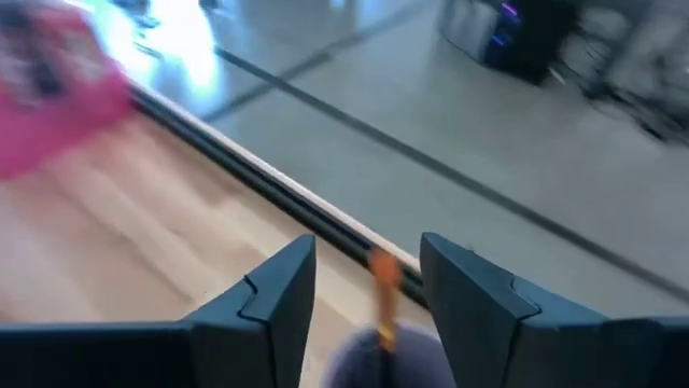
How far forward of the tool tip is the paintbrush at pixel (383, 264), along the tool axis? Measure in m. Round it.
0.04 m.

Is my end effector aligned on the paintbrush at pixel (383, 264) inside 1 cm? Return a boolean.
False

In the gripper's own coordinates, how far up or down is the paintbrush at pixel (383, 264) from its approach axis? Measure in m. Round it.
0.03 m down.

